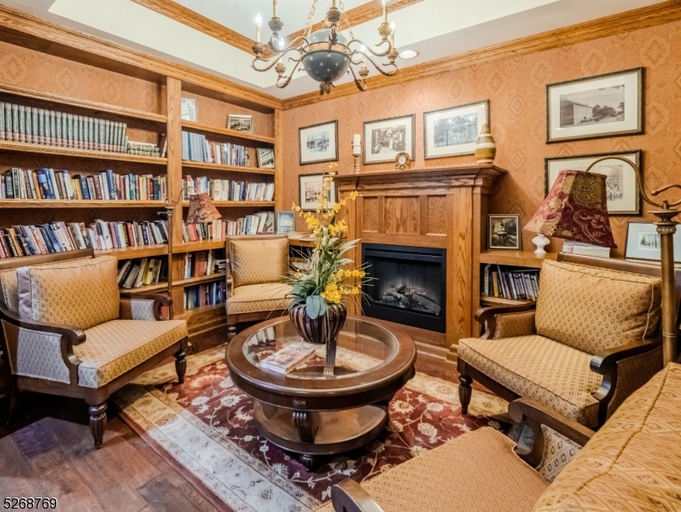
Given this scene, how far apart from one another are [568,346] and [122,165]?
3.69 metres

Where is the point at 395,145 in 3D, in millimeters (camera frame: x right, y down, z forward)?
(539, -1083, 3688)

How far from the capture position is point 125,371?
208 centimetres

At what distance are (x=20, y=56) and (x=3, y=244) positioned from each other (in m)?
1.39

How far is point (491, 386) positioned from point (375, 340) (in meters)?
0.67

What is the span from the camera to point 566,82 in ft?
9.29

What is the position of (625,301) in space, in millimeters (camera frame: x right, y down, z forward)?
(1389, 223, 1836)

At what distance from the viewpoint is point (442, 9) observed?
2844 mm

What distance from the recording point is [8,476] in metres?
1.73

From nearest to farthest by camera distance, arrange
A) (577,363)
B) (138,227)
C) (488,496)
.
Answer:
1. (488,496)
2. (577,363)
3. (138,227)

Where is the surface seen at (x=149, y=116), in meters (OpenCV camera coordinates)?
(-1.67, -1.22, 3.29)

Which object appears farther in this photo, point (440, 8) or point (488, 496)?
point (440, 8)

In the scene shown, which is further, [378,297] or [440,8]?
[378,297]

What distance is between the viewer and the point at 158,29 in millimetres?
3100

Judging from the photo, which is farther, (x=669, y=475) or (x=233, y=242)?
(x=233, y=242)

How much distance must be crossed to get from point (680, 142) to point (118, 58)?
4158 mm

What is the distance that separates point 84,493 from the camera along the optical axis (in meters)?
1.63

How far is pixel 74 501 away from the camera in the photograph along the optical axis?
62.6 inches

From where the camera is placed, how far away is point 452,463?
1.15 metres

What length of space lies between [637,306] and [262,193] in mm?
3645

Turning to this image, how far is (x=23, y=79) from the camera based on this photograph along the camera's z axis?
2.78 meters

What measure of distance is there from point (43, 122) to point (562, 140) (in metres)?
3.87

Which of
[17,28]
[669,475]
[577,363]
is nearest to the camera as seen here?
[669,475]
